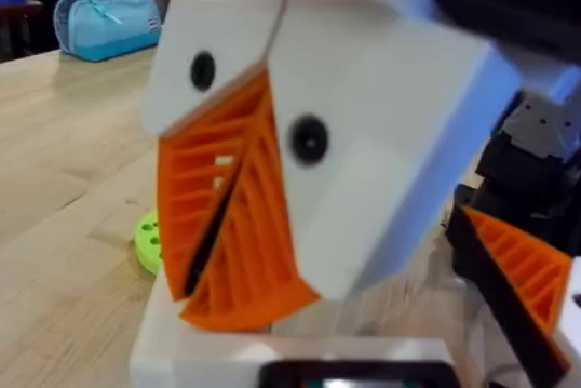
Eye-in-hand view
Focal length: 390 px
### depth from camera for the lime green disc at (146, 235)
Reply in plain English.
It's 0.342 metres away.

